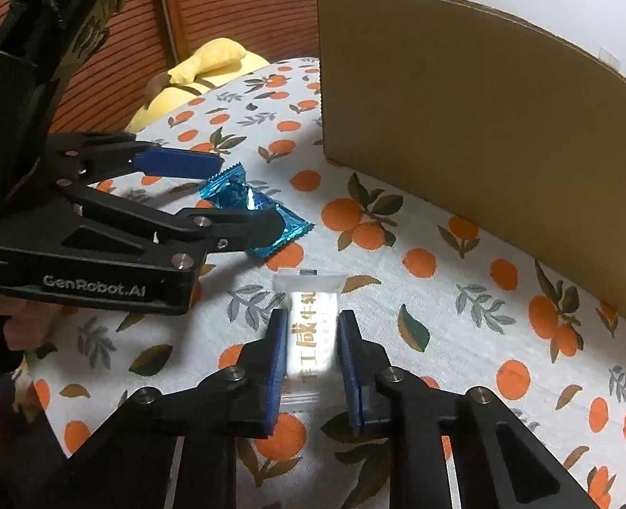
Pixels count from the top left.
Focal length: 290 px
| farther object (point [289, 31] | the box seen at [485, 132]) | point [289, 31] |
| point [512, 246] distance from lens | 6.1 inches |
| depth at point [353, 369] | 3.3 inches |
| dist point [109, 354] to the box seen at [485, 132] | 8.9 inches |
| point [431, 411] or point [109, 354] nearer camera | point [431, 411] |
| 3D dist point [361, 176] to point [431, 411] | 6.4 inches |
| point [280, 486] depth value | 3.5 inches |
